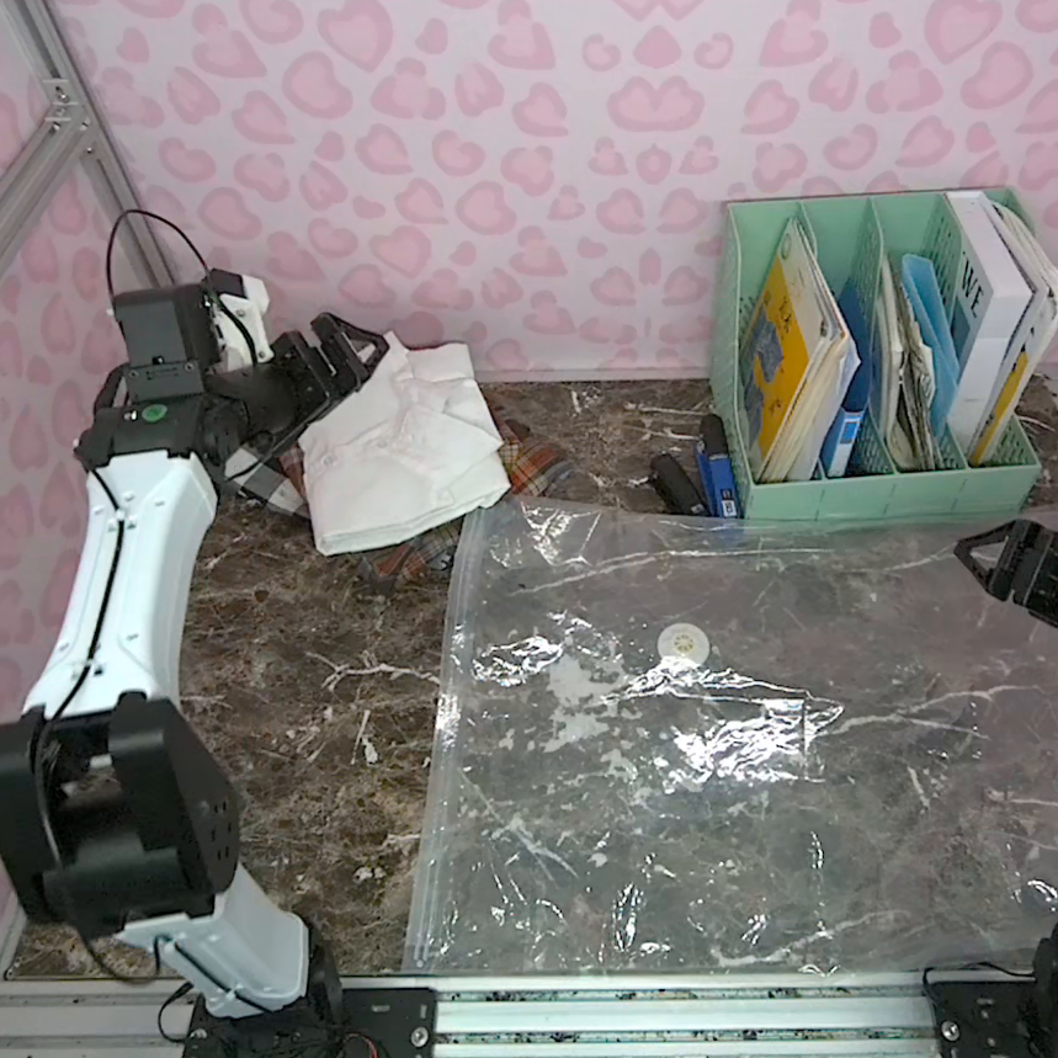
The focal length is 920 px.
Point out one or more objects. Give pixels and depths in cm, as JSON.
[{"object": "green desk file organizer", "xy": [861, 347], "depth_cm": 90.3}, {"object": "blue folder", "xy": [860, 314], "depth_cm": 105.7}, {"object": "white book", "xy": [1010, 299], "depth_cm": 94.6}, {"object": "yellow book", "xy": [799, 355], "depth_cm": 96.6}, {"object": "black small object", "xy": [670, 483], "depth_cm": 109.5}]
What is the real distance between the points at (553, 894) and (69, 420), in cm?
69.6
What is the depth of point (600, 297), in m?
1.183
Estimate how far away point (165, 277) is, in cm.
111.5
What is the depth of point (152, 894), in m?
0.468
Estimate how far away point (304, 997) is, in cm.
64.3
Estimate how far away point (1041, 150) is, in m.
1.027
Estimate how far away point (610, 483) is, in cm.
112.6
